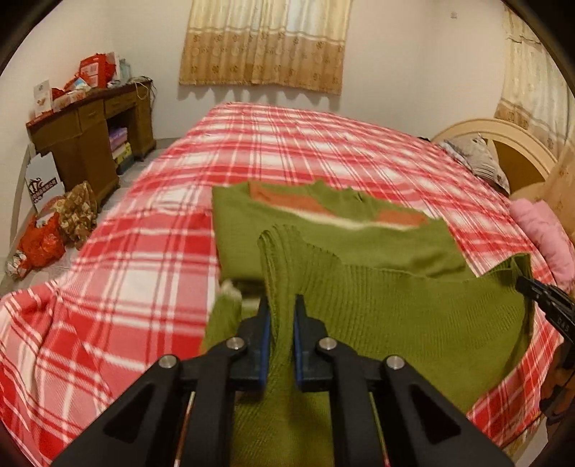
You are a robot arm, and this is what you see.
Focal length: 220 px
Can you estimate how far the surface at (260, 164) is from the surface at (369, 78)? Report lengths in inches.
That's roughly 84.8 inches.
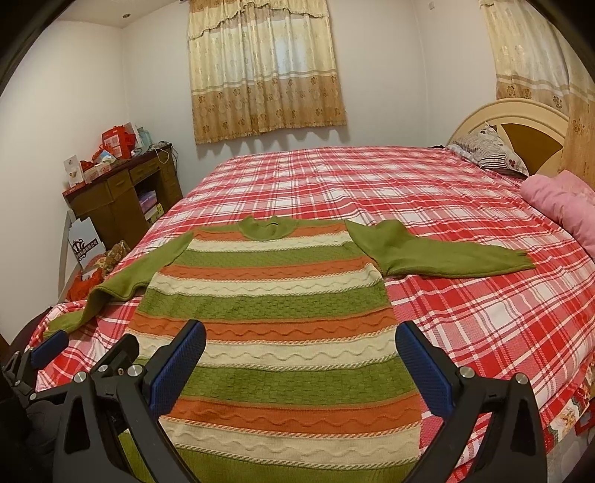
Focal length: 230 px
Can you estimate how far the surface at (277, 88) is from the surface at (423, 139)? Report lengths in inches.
That's roughly 65.4 inches.
